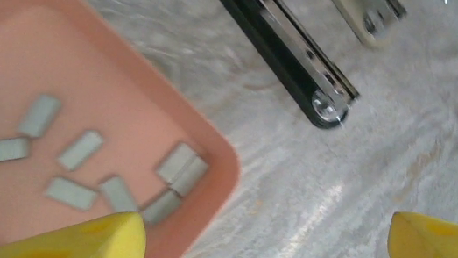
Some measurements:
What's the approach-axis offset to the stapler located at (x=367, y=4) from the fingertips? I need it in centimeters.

The remaining forward travel before the fingers are even with the stapler located at (x=367, y=4) is 23.4 cm.

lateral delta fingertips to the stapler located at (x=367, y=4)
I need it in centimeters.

The lateral shift required before the jaws line up with the stapler located at (x=367, y=4) is 8.7 cm right.

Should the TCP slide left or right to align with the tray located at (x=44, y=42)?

To reach the tray located at (x=44, y=42), the hand has to go left.

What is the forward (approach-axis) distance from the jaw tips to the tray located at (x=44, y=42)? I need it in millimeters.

Ignoring sideways offset, the tray located at (x=44, y=42) is ahead of the fingertips along the tool axis by 143 mm.

